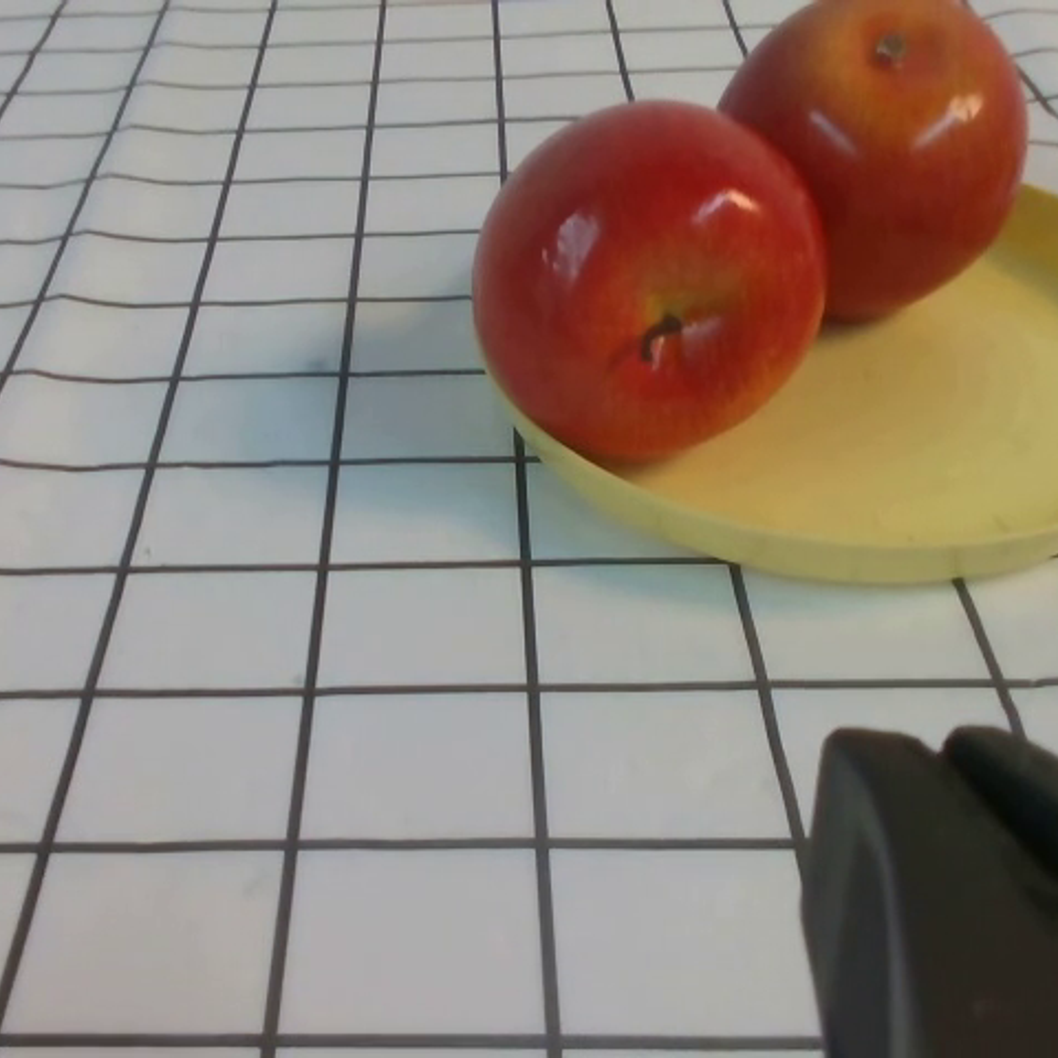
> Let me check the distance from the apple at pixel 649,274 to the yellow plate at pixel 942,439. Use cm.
It comes to 10.1 cm.
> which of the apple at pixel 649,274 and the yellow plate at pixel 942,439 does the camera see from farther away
The yellow plate, by depth.
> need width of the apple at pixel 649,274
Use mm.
roughly 81 mm
